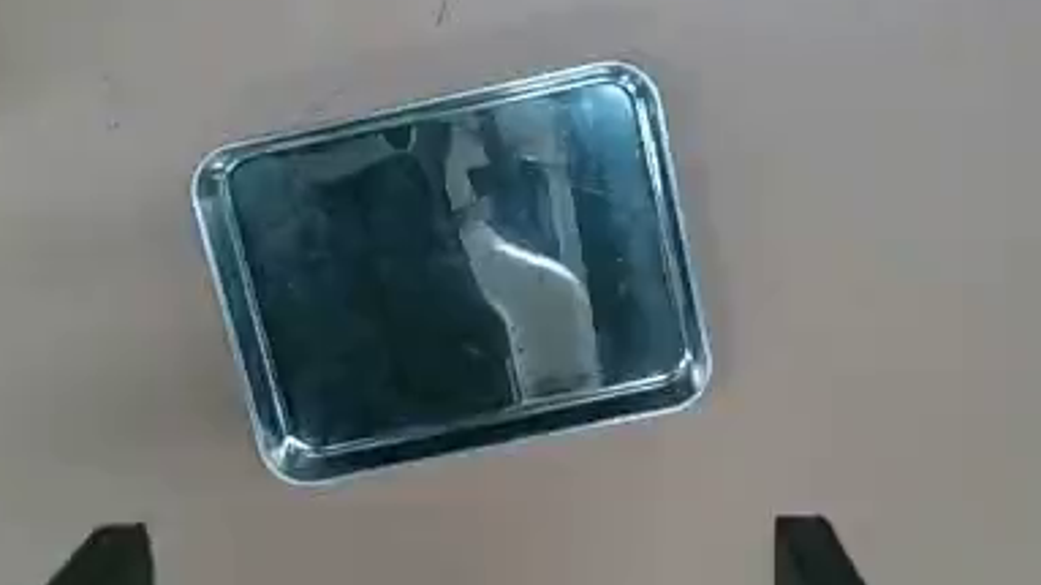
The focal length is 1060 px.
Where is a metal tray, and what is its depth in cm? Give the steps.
Position in the image: (452, 273)
Edge pixels: (227, 321), (682, 227)
Apparent size = √((682 − 227)² + (321 − 227)²) = 465 px
True size ≈ 26.6 cm
Distance from the camera = focal length × true size / apparent size = 1060 × 26.6 / 465 = 60.6 cm
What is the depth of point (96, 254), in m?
0.610
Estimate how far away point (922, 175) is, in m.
0.601
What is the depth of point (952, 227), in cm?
60.5
